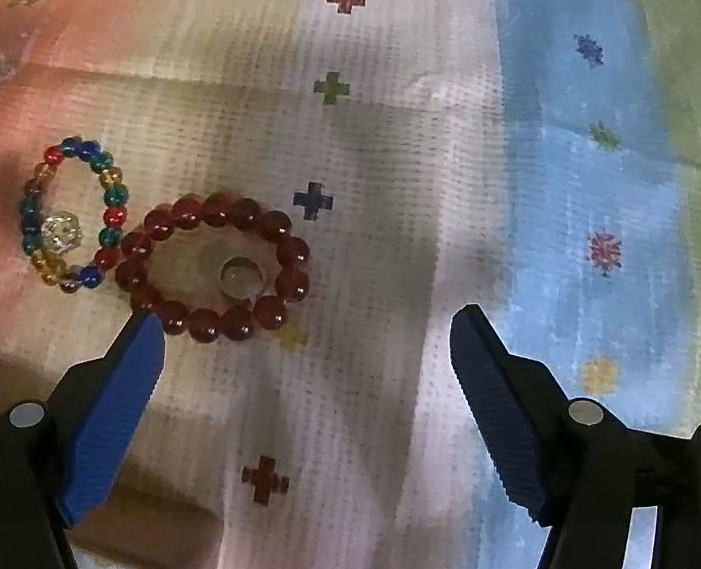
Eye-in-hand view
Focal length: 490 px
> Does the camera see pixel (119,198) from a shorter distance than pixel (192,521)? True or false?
false
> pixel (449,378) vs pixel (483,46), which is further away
Probably pixel (483,46).
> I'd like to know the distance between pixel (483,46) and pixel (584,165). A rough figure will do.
Estimated: 0.08 m.
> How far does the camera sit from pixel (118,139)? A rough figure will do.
The camera is 0.20 m from pixel (118,139).
